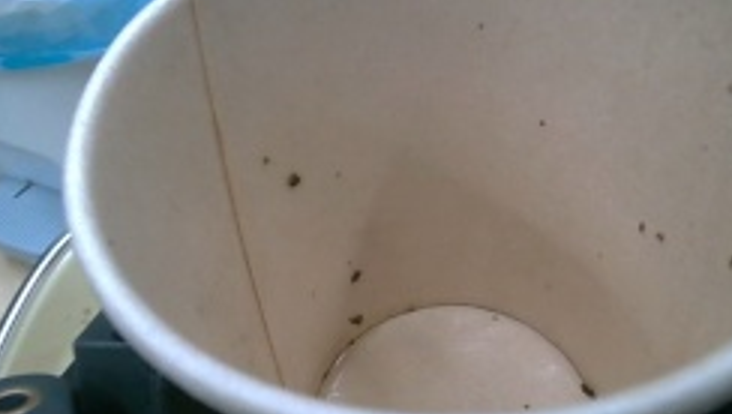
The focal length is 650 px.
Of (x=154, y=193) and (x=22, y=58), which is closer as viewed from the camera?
(x=154, y=193)

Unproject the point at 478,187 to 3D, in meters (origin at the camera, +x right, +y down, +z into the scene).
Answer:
(0.023, -0.004, 0.133)

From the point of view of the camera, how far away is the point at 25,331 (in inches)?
7.07

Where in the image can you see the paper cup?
[469, 199]

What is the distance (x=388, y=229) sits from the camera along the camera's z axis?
0.144 meters

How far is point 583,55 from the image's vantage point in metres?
0.093

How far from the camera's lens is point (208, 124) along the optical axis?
8.9 cm

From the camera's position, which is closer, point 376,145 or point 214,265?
point 214,265

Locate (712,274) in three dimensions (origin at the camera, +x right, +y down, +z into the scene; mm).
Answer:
(44, 9, 82)

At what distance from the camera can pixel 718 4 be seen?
0.075 metres

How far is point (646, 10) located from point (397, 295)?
96 millimetres

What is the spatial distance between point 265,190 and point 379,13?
33mm

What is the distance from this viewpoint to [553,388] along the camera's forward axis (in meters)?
0.138

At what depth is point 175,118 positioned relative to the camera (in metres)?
0.083

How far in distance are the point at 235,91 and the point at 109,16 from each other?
171 mm

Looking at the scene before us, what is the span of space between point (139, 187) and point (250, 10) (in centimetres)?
3.0

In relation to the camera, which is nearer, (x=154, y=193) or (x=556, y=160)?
(x=154, y=193)

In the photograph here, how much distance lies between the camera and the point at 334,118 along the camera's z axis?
11.1cm
